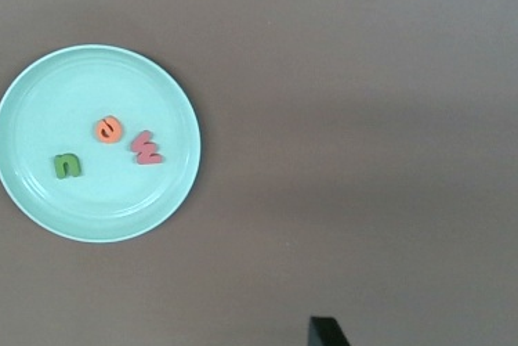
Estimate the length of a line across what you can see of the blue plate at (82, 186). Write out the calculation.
Real size ≈ 19.8 cm
Opposite edges: (96, 46), (96, 241)
Apparent size = 241 - 46 = 195 px
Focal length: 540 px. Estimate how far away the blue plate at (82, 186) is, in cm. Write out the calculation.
Depth = focal length * real size / apparent size = 540 * 19.8 / 195 = 54.8 cm
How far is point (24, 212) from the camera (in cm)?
55.5
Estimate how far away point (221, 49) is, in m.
0.517
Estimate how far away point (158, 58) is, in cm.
51.7
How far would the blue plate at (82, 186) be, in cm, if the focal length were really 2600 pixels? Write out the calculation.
Depth = focal length * real size / apparent size = 2600 * 19.8 / 195 = 264.0 cm
